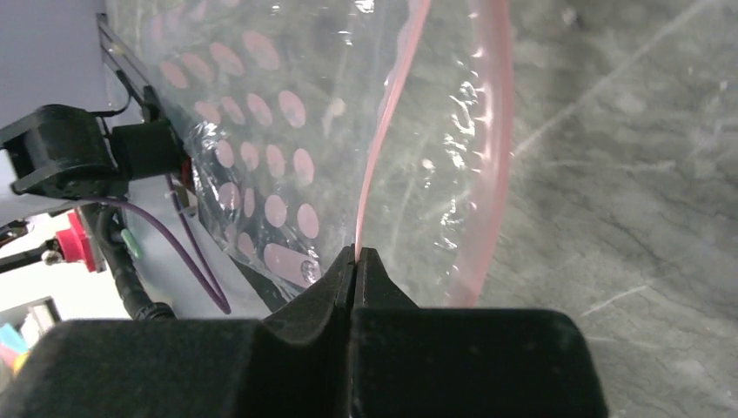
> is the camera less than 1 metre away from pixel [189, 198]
Yes
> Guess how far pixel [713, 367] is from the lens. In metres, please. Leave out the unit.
0.143
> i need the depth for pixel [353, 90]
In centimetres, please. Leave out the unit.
23.7
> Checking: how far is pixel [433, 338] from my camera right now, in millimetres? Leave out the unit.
32
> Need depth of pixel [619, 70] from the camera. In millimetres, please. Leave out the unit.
139
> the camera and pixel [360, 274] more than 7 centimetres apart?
Yes
